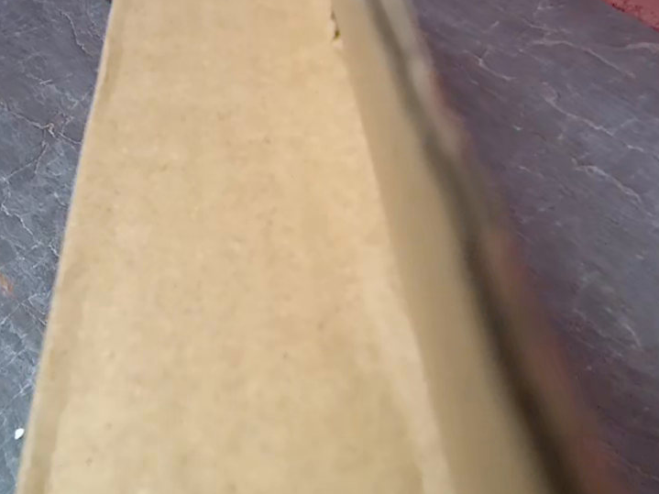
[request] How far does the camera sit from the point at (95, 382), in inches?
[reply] 3 inches.
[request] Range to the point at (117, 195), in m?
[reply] 0.09 meters.
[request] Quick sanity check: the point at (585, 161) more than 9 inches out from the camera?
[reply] Yes.
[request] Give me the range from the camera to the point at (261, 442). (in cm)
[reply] 7 centimeters.
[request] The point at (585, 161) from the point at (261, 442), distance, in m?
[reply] 0.40 meters.
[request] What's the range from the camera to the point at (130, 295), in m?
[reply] 0.08 meters.
